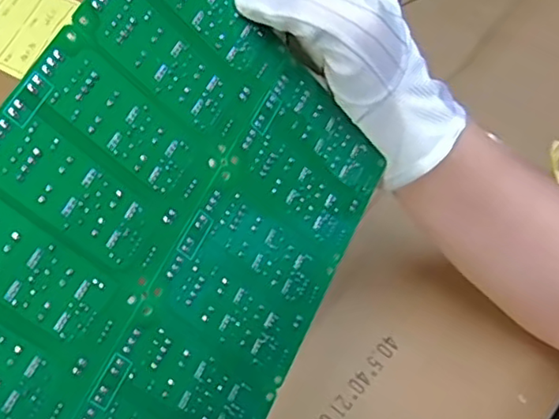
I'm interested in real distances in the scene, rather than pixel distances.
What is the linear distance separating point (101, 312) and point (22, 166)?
64 mm

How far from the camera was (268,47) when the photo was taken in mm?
289

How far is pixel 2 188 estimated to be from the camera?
208 mm

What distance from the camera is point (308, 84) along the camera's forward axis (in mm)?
306

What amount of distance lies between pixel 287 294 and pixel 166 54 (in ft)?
0.413

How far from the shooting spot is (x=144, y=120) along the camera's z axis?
24.6 centimetres

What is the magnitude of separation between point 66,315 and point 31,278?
0.020 meters

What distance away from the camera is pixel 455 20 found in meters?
0.621

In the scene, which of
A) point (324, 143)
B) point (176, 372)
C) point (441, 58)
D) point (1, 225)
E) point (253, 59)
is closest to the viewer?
point (1, 225)

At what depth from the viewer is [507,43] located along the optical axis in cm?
54.7

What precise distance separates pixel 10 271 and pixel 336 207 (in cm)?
16.7

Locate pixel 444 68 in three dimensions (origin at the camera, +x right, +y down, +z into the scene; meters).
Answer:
(0.179, -0.156, 0.689)

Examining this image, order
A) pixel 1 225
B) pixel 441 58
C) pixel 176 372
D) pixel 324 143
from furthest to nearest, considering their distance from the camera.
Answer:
pixel 441 58 → pixel 324 143 → pixel 176 372 → pixel 1 225

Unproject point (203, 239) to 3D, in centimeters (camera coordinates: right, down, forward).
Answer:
(-3.4, 1.3, 26.2)

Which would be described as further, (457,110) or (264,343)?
(457,110)

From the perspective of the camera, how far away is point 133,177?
0.241 m

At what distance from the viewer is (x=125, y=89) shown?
24.1 cm

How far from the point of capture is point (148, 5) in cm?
24.9

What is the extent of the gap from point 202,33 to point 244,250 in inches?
3.92

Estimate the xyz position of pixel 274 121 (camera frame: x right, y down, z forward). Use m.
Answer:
(-0.003, -0.042, 0.291)

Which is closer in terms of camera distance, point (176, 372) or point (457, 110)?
point (176, 372)
